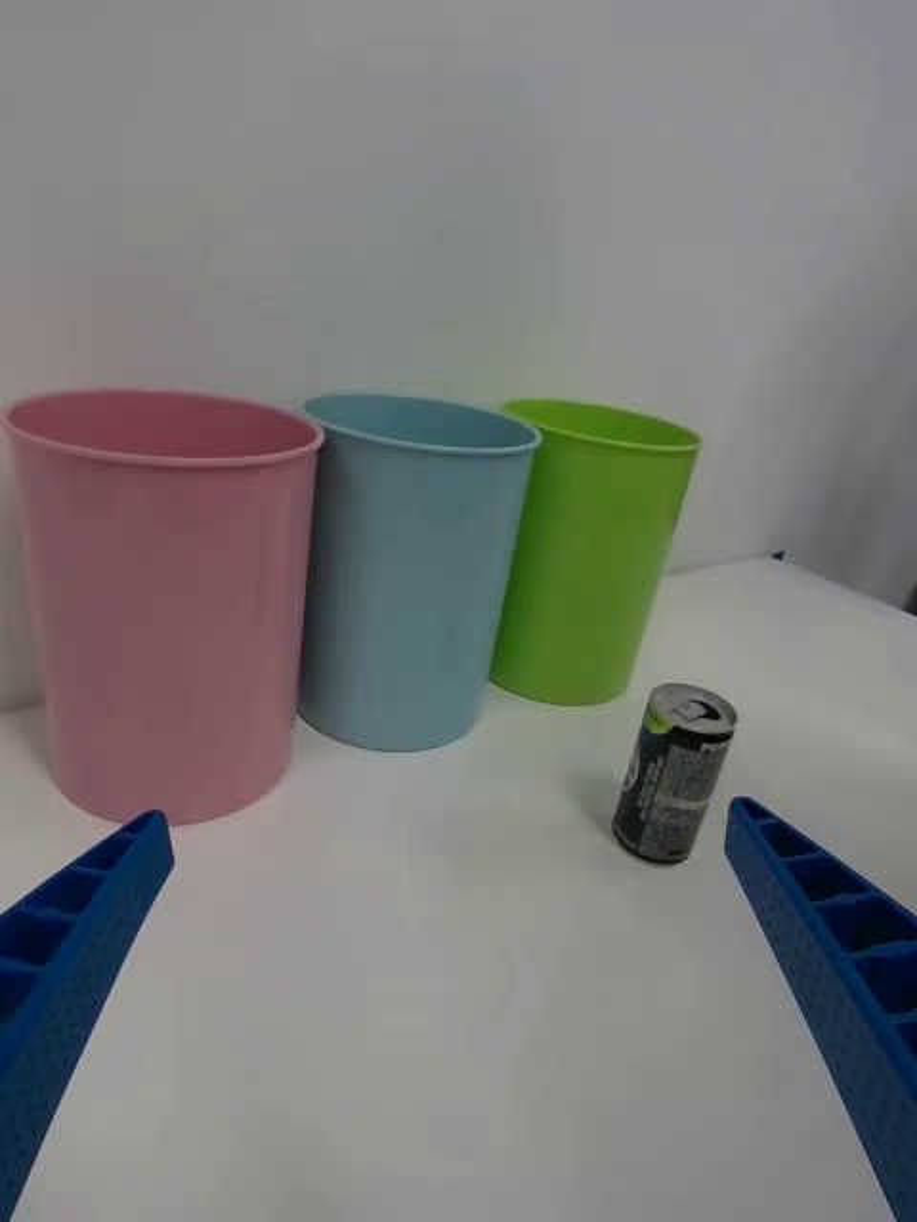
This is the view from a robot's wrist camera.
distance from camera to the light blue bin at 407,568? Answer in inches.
18.3 inches
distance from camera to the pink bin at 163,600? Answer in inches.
14.7 inches
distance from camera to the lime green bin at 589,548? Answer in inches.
22.2 inches
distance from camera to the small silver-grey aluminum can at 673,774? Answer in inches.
16.9 inches
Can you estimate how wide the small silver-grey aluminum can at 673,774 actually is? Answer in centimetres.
4.8 centimetres
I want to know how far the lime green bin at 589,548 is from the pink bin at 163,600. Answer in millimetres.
315 millimetres
